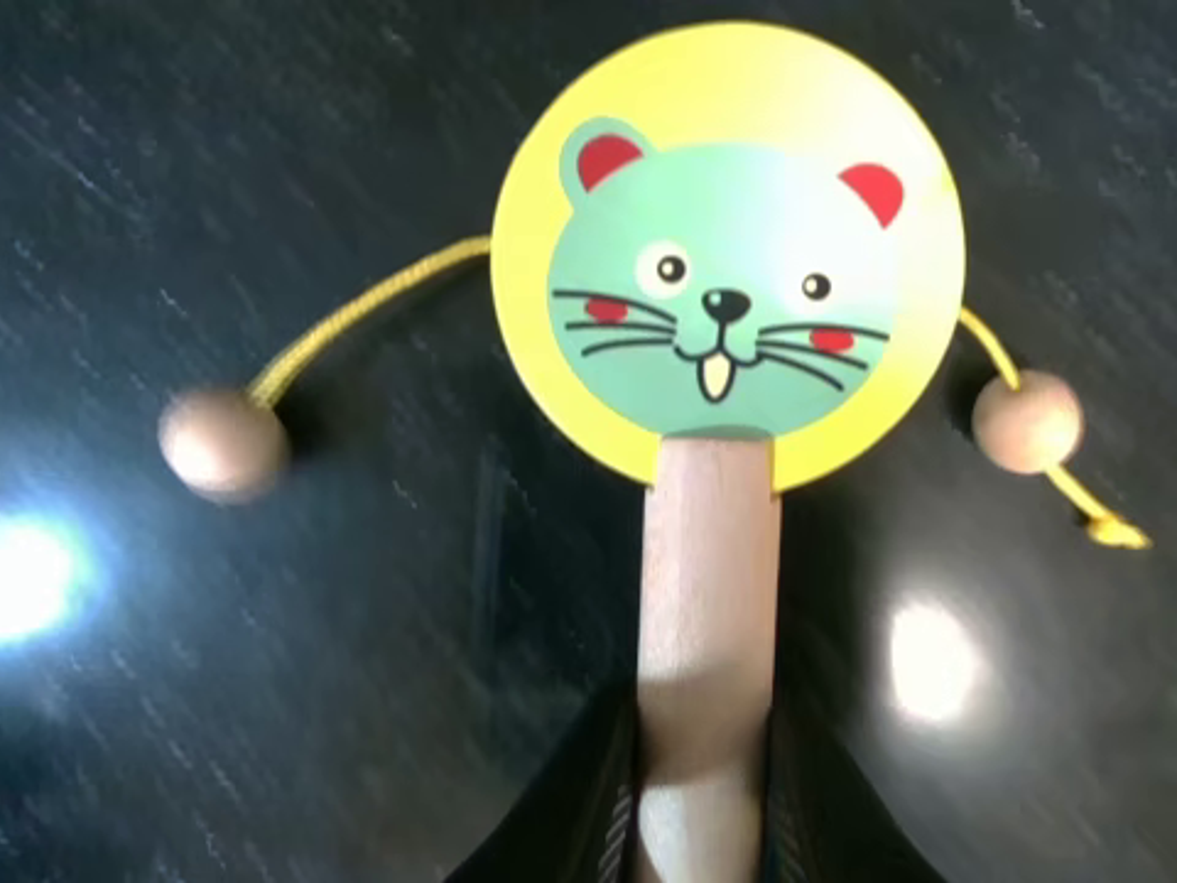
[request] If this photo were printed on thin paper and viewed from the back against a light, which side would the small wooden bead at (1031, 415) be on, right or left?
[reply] left
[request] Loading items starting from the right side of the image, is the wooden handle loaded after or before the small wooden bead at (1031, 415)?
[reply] after
